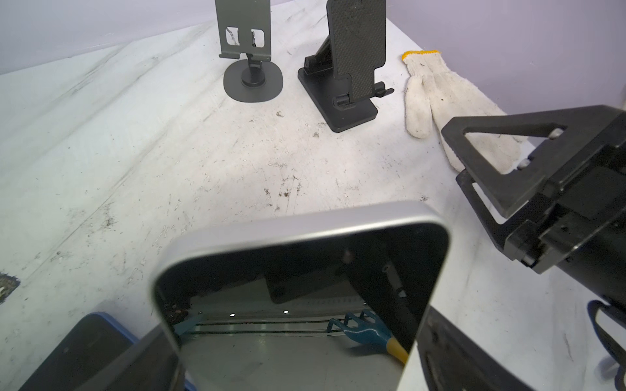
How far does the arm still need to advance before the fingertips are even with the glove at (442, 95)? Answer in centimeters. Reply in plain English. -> Along the tool axis, the glove at (442, 95) sits beyond the tool tip by 27.9 centimeters.
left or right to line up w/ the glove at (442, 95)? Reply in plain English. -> To bring the tool in line with the glove at (442, 95), nudge it right.
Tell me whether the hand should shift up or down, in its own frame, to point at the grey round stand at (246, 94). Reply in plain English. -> In the tool frame, the vertical direction toward the grey round stand at (246, 94) is up.
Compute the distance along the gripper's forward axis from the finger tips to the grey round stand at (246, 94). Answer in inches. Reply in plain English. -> The forward distance from the fingertips along the tool axis to the grey round stand at (246, 94) is 10.4 inches.
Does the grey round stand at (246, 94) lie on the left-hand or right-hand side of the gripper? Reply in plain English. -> Compared with the jaws, the grey round stand at (246, 94) is off to the left.
